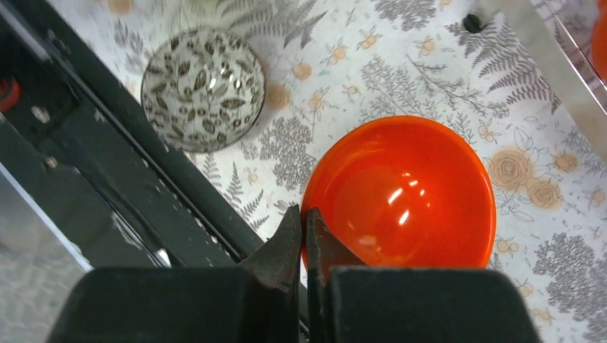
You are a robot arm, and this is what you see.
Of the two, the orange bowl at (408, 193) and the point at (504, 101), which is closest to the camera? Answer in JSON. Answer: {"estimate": "orange bowl at (408, 193)"}
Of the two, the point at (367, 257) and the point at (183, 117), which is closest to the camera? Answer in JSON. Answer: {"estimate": "point at (367, 257)"}
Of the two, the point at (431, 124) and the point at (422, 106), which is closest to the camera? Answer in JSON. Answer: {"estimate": "point at (431, 124)"}
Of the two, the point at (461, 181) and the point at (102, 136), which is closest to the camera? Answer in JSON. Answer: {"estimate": "point at (461, 181)"}
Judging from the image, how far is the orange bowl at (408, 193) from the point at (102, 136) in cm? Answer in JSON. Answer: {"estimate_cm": 33.4}
